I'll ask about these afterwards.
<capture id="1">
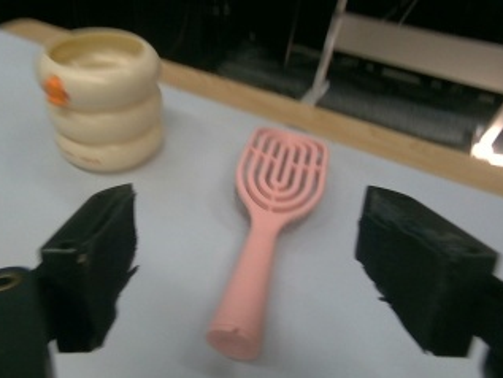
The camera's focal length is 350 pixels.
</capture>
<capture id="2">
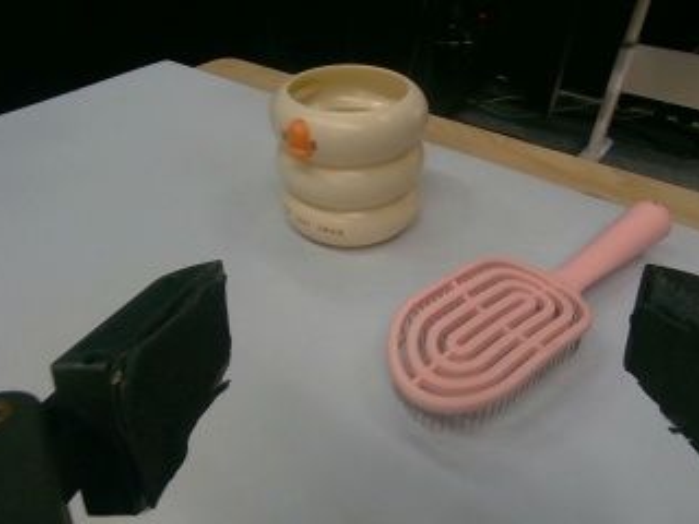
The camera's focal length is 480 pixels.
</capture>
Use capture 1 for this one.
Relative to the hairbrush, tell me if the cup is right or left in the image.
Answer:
left
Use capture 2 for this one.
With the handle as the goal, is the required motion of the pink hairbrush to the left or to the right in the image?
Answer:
right
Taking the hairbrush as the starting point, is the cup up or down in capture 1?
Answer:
up
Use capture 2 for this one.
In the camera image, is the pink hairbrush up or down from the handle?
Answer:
down
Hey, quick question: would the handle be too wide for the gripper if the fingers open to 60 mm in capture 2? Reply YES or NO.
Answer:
NO
